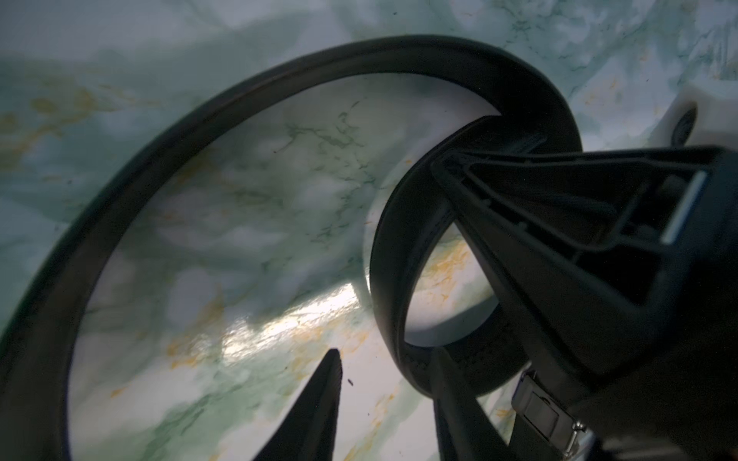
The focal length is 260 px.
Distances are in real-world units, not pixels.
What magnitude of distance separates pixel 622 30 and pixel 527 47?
0.091 m

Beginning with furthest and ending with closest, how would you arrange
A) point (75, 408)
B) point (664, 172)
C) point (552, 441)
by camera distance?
point (552, 441)
point (75, 408)
point (664, 172)

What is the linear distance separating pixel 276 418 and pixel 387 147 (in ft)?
0.438

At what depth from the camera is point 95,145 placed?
84mm

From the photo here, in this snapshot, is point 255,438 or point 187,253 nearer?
point 187,253

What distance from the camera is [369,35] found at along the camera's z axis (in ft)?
0.365

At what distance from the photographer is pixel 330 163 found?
0.375 ft

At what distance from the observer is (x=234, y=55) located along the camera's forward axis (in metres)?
0.094

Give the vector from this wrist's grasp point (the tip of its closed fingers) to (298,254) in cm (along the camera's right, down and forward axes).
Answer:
(-3.7, -3.5, 2.0)

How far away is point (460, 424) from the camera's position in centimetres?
6.2

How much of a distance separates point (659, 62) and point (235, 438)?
0.355 m

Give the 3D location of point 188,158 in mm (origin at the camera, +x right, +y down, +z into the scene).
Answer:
(-70, -20, 94)

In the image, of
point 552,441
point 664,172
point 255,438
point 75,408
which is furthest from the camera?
point 552,441

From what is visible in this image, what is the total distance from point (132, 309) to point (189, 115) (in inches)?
2.76

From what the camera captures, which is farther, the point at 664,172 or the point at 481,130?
the point at 481,130

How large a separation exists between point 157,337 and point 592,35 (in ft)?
0.901

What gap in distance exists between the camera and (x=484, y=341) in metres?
0.161

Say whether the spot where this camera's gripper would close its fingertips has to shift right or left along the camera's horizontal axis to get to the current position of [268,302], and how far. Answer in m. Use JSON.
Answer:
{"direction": "left", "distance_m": 0.050}

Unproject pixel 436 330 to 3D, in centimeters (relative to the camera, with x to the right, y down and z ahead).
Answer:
(3.3, 6.4, 15.5)

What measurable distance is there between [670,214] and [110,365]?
18.3cm

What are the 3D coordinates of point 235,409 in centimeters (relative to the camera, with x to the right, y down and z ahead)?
(-6.6, 8.1, 11.6)

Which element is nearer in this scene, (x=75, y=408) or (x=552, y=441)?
(x=75, y=408)

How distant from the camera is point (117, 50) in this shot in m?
0.082

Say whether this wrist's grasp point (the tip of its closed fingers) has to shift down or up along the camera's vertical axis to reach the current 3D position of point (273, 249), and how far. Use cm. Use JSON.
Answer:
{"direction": "up", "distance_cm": 3.7}

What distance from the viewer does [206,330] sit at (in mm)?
106

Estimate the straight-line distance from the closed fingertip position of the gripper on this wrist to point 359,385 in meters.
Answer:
0.058

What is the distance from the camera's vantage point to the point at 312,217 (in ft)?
0.377
